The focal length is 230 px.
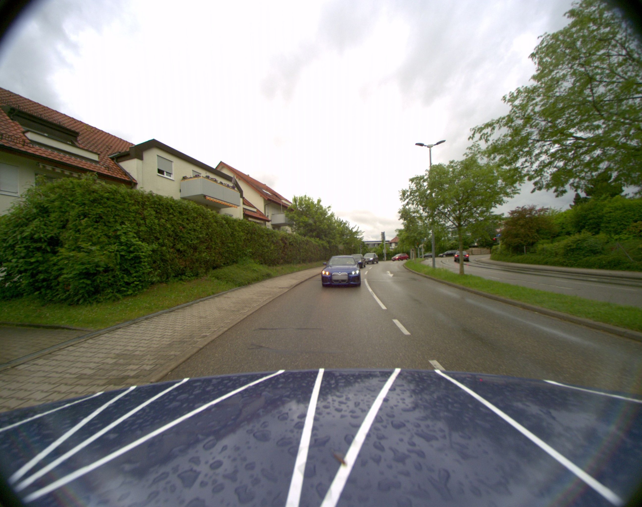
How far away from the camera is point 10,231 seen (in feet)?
19.0

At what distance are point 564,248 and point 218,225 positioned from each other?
24057 mm

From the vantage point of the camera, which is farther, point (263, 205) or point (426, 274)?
point (263, 205)

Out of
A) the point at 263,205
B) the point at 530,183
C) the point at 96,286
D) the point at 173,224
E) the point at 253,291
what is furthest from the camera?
the point at 263,205

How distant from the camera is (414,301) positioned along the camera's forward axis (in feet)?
25.3

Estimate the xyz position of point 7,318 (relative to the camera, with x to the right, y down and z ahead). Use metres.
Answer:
(-8.16, 1.63, 5.84)

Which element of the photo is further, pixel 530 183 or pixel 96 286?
pixel 96 286

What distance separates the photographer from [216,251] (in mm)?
10582

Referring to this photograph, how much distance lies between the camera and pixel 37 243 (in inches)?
223

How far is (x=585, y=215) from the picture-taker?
1785cm

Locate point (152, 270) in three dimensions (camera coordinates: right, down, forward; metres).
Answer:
(-5.53, 0.47, 7.32)

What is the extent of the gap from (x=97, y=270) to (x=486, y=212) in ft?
45.6

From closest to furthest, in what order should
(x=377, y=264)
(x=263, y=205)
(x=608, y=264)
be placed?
(x=608, y=264) → (x=263, y=205) → (x=377, y=264)

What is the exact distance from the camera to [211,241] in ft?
33.5

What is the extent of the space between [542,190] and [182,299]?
10.7 metres

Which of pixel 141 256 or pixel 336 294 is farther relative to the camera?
pixel 336 294

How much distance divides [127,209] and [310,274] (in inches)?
469

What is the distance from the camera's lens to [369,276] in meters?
16.0

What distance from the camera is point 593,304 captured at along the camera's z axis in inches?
257

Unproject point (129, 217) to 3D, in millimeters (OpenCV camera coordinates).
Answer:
(-5646, -1114, 6612)

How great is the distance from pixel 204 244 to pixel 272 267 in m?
6.95

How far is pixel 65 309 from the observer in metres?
5.82

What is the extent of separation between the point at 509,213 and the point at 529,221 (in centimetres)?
193
